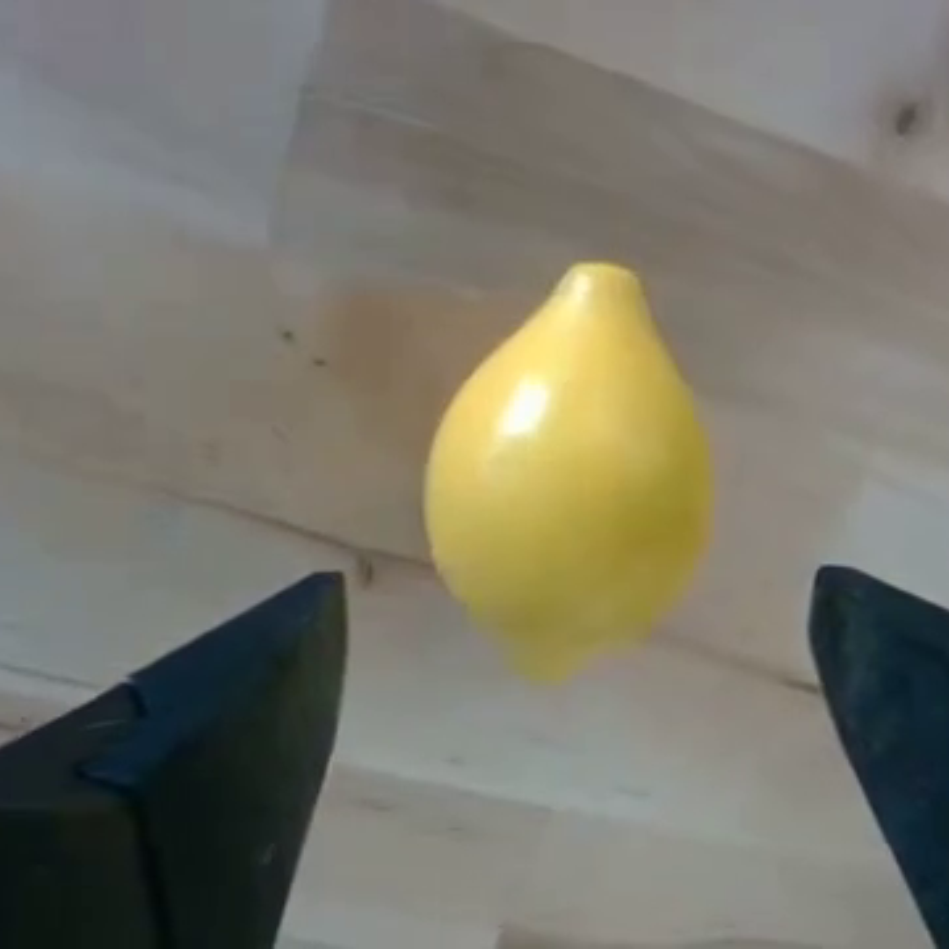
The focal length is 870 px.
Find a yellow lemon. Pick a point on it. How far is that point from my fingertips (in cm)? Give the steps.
Where the fingertips would meet: pixel (602, 618), depth ~ 10.9 cm
Yellow lemon: pixel (568, 473), depth ~ 11.6 cm
Ahead = object depth - fingertip depth = 11.6 - 10.9 = 0.7 cm
Right of the fingertips ~ -0.4 cm
Down from the fingertips ~ -1.8 cm
Straight-line distance = sqrt(ahead**2 + right**2 + down**2) = sqrt(0.7**2 + (-0.4)**2 + (-1.8)**2) = 2.0 cm
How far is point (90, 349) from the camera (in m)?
0.140
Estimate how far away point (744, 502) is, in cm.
16.0
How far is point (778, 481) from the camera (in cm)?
15.9
